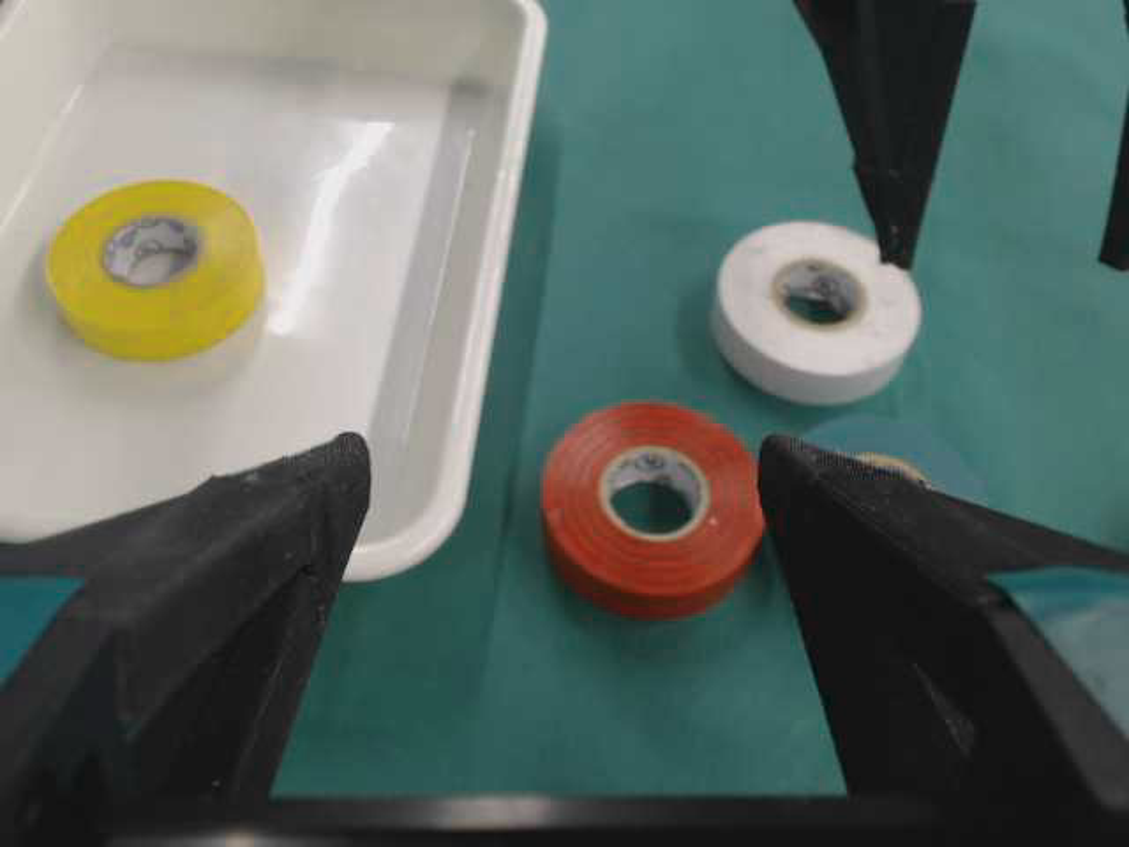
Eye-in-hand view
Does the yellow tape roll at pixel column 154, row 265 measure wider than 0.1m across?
nope
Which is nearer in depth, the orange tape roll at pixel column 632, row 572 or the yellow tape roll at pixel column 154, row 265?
the orange tape roll
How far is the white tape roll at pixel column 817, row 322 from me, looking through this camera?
approx. 0.437m
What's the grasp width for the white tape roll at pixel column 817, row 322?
approx. 0.074m
